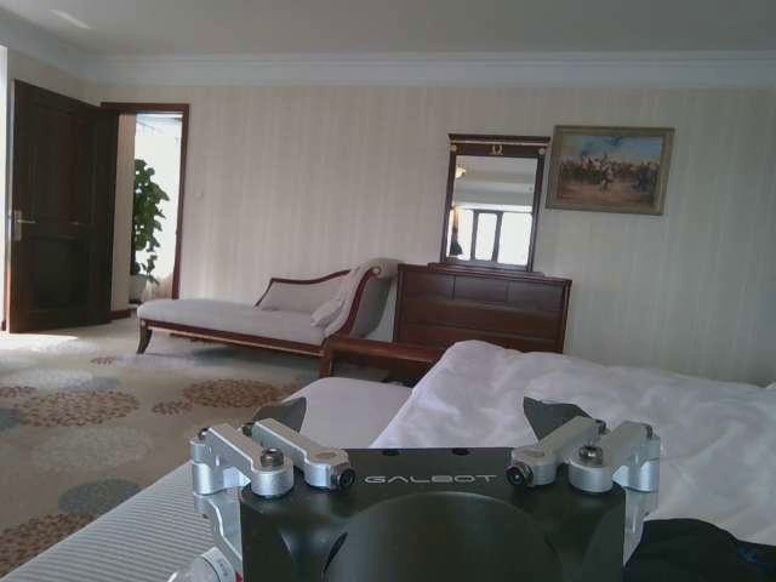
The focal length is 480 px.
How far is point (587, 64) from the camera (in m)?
3.349
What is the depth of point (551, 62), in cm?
340.1
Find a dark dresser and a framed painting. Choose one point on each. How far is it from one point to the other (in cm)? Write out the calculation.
Dark dresser: at (449, 303), depth ≈ 322.7 cm
Framed painting: at (604, 169), depth ≈ 336.6 cm
Difference in the image plane ≈ 146.8 cm
Depth difference = 336.6 - 322.7 = 13.9 cm
Distance = √(difference in the image plane² + depth difference²) = √(146.8² + 13.9²) = 147.5 cm
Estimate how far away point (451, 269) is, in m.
3.216
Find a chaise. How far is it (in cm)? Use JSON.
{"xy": [297, 321], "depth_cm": 330.9}
